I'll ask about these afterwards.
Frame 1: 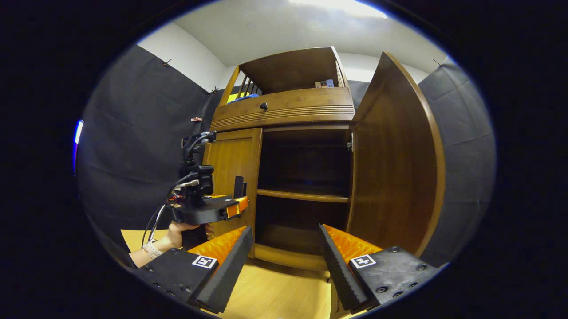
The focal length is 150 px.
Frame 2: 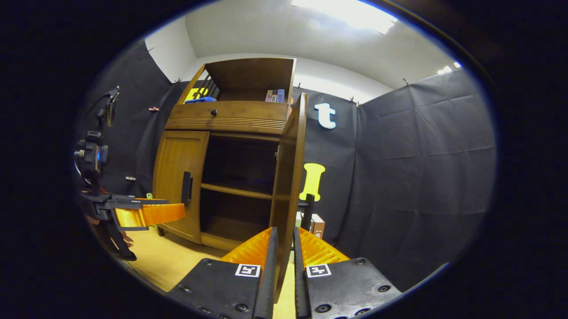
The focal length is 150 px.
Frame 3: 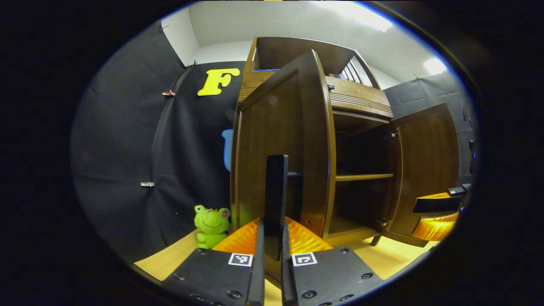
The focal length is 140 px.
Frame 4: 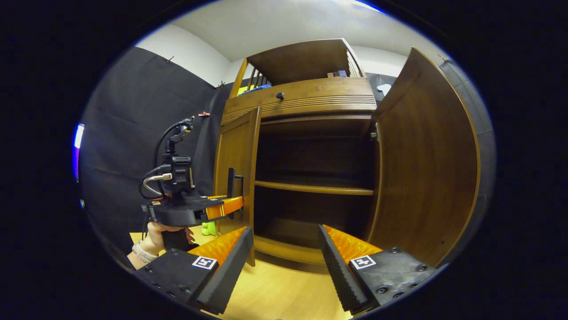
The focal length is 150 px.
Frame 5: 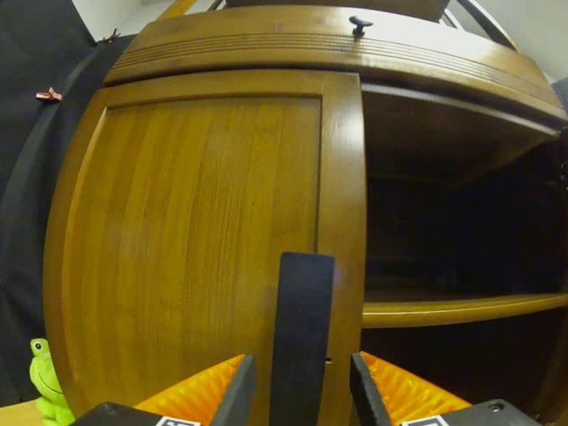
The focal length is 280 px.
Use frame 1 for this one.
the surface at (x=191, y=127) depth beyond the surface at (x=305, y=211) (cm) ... 38.3
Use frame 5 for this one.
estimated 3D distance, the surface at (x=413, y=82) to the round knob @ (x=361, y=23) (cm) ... 9.8
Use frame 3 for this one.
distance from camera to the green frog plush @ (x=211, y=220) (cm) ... 39.9
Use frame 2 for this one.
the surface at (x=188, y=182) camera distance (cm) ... 42.1
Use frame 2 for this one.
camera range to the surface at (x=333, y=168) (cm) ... 101.9
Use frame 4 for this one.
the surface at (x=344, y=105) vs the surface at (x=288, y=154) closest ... surface at (x=344, y=105)
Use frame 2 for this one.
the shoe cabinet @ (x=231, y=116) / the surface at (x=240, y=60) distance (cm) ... 52.0
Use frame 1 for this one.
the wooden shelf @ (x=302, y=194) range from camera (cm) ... 37.3
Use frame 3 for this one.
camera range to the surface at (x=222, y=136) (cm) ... 79.8
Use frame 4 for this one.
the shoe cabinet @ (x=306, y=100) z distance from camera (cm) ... 38.9
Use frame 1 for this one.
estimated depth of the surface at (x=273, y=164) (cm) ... 77.9
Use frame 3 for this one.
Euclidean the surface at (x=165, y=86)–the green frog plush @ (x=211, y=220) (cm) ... 102.3
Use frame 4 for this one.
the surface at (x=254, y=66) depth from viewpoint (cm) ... 71.2
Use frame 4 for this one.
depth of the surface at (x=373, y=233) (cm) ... 24.8
